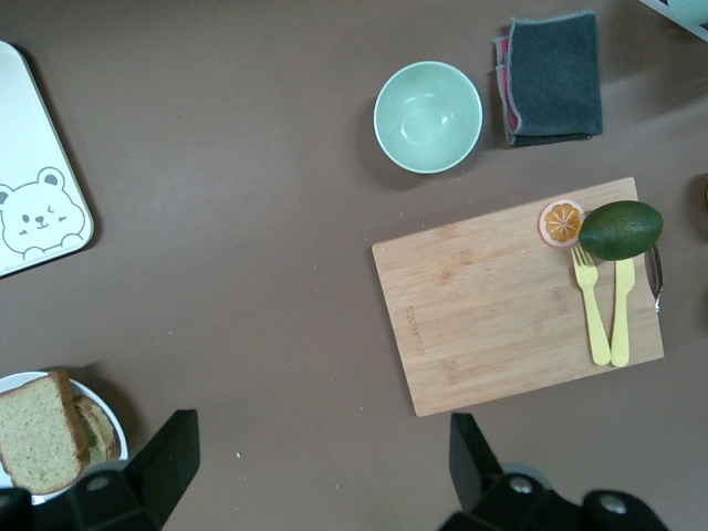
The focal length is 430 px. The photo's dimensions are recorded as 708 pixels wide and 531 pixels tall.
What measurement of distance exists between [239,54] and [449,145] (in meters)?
0.279

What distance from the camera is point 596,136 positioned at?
0.519 metres

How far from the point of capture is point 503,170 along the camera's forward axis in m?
0.529

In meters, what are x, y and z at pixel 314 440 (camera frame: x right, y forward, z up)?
(-0.058, 0.591, -0.240)

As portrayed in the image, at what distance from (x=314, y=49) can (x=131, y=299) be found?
40.1 cm

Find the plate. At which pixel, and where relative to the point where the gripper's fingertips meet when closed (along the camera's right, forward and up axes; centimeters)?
(118, 438), offset (-30.6, 40.1, -16.9)

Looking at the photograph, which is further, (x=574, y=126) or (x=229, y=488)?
(x=229, y=488)

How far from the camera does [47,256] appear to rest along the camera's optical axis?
0.561 metres

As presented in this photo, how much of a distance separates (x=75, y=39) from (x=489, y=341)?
641mm

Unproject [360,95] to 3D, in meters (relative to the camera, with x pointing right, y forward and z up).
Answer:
(0.004, 0.523, 0.210)

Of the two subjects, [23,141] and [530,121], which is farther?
[23,141]

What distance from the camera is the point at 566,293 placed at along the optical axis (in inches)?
21.07

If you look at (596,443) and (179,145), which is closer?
(179,145)

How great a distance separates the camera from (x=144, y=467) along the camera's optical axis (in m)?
0.113

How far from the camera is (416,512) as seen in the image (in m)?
0.602

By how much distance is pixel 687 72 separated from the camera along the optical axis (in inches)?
19.86

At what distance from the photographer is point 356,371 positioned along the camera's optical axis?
1.883 ft

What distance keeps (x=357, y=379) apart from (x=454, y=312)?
157mm
